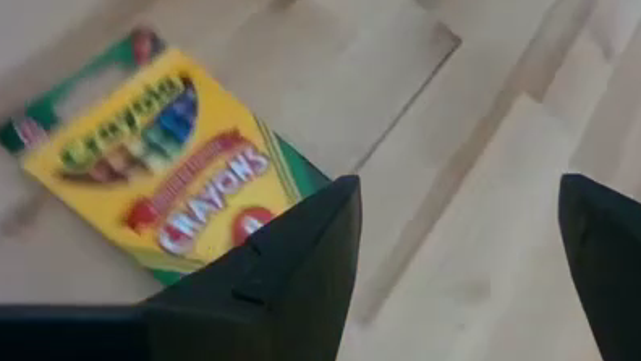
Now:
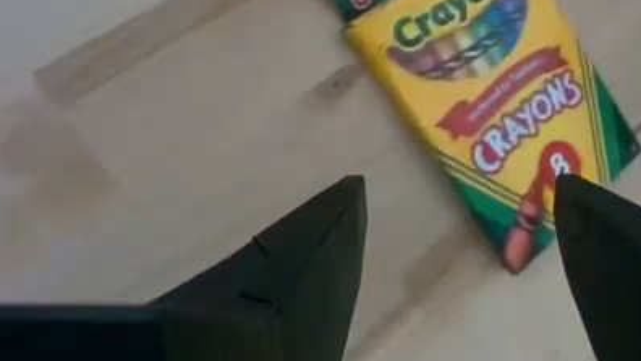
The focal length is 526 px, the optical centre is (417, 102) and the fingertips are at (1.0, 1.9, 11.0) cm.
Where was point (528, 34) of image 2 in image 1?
[202, 126]
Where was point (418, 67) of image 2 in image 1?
[92, 181]
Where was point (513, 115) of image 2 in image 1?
[198, 197]
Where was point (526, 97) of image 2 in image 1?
[209, 178]
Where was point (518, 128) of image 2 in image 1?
[205, 207]
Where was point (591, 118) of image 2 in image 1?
[282, 179]
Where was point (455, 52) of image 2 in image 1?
[129, 160]
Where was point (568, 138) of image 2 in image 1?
[260, 201]
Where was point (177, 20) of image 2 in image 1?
out of view
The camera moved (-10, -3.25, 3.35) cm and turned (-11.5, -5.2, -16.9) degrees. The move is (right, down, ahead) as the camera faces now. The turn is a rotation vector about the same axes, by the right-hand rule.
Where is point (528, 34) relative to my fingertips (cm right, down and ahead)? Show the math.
Match in image 1: (202, 126)
Lens distortion: small
Corrected for the turn = (202, 126) rotated by (11.5, 5.2, 16.9) degrees = (269, -34)
Shift in x = 269 - 528 = -259 px
Pixels from centre = 269 - 417 = -148 px
Depth = (focal length · move right - pixels from centre · move ahead) / shift = (526 · (-10) - (-148) · 3.35) / (-259) = (-5260 - (-495.8)) / (-259) = -4764.2 / (-259) = 18.4 cm
Right of the camera = (x - centre x) · depth / focal length = (528 - 417) · 18.4 / 526 = 3.9 cm
Down from the camera = (y - centre y) · depth / focal length = (34 - 102) · 18.4 / 526 = -2.4 cm
Offset = (right, down, depth) - fingertips = (3.9, -2.4, 18.4) - (1.0, 1.9, 11.0) = (2.9, -4.3, 7.4) cm
Between the fingers? no
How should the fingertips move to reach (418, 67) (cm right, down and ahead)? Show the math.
Match in image 1: (92, 181)
Lens distortion: small
Corrected for the turn = (92, 181) rotated by (11.5, 5.2, 16.9) degrees = (159, -12)
Shift in x = 159 - 418 = -259 px
Pixels from centre = 159 - 417 = -258 px
Depth = (focal length · move right - pixels from centre · move ahead) / shift = (526 · (-10) - (-258) · 3.35) / (-259) = (-5260 - (-864.3)) / (-259) = -4395.7 / (-259) = 17.0 cm
Right of the camera = (x - centre x) · depth / focal length = (418 - 417) · 17.0 / 526 = 0.0 cm
Down from the camera = (y - centre y) · depth / focal length = (67 - 102) · 17.0 / 526 = -1.1 cm
Offset = (right, down, depth) - fingertips = (0.0, -1.1, 17.0) - (1.0, 1.9, 11.0) = (-1.0, -3.0, 6.0) cm
Between the fingers? no
